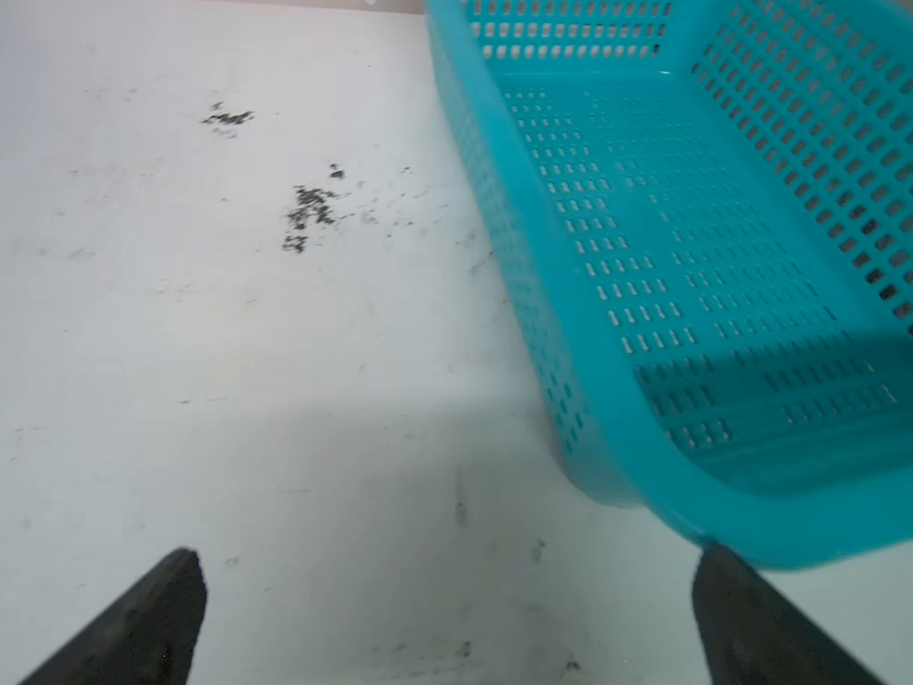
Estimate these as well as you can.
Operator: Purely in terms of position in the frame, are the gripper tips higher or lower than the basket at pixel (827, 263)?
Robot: Lower.
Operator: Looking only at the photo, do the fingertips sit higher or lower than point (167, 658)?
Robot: Higher.
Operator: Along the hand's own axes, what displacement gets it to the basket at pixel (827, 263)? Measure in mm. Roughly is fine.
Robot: Right 218mm, then down 31mm, then forward 197mm.
